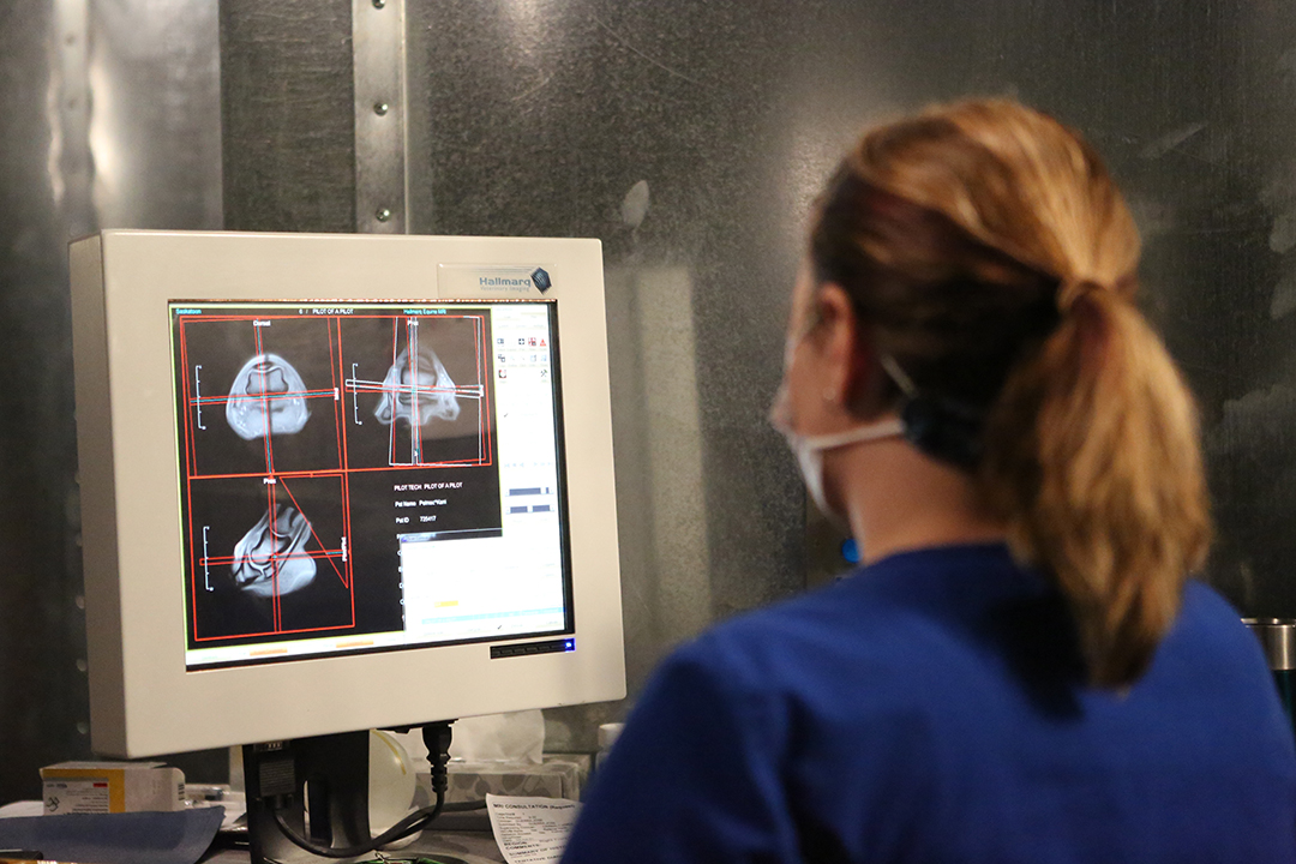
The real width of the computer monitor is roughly 0.44m.
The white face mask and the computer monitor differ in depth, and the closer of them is the white face mask.
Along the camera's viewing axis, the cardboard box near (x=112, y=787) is 1.65m out.
